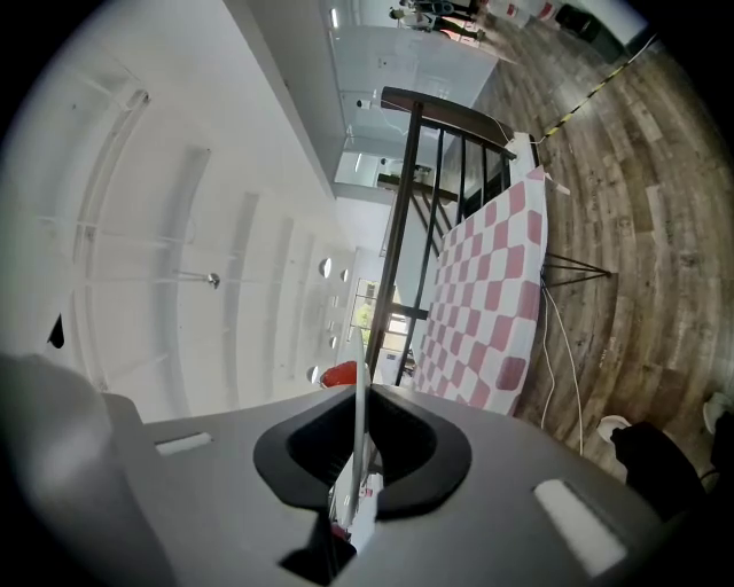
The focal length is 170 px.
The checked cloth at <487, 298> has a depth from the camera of 44.9cm.
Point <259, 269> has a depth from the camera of 337.4cm.
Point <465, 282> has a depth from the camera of 59.6cm.
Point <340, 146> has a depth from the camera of 308.3cm.
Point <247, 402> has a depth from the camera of 331.4cm.
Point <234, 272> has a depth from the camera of 277.0cm.
